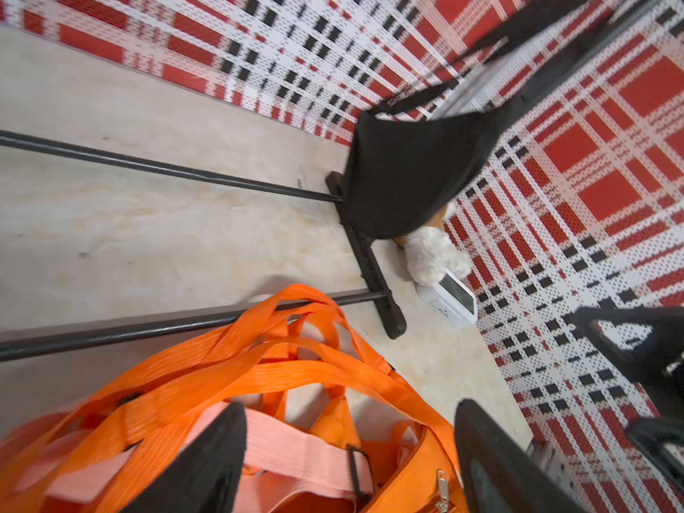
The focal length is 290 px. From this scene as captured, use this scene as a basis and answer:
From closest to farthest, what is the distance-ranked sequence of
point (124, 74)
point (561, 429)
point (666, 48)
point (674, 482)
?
point (674, 482) → point (124, 74) → point (666, 48) → point (561, 429)

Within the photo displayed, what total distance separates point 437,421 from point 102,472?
0.29 meters

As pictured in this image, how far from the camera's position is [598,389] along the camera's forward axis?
1.803ft

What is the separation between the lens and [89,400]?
18.3cm

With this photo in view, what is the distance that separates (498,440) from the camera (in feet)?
0.24

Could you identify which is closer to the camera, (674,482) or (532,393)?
(674,482)

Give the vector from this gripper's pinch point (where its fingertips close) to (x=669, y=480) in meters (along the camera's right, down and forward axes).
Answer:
(0.168, 0.060, 0.050)

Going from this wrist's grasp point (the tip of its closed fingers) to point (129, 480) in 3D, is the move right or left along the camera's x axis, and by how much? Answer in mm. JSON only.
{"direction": "left", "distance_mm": 136}

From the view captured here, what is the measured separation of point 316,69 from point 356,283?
392 mm

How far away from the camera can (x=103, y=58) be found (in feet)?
1.37

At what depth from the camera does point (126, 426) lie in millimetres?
191

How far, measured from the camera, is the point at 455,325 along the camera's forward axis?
59.3 cm

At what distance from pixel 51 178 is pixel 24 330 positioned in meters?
0.14

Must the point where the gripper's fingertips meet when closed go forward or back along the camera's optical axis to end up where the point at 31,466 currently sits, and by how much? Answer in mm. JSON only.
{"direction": "forward", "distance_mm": 58}

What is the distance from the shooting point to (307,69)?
1.794ft

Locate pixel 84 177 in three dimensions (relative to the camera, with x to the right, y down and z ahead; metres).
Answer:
(-0.259, -0.075, 0.299)

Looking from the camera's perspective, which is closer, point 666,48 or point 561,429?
point 666,48

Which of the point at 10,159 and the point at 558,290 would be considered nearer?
the point at 10,159

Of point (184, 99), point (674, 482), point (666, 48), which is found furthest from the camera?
point (666, 48)

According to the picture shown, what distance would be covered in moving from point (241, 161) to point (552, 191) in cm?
61.7

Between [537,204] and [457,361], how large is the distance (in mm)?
364

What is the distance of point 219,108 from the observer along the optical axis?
18.89 inches

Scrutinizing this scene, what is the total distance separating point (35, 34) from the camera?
1.183ft

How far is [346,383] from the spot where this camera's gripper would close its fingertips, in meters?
0.25

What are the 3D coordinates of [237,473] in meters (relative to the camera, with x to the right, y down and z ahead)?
(-0.032, 0.062, 0.090)

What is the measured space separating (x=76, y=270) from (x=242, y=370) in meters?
0.17

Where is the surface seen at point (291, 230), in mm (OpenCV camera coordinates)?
(-76, -38, 445)
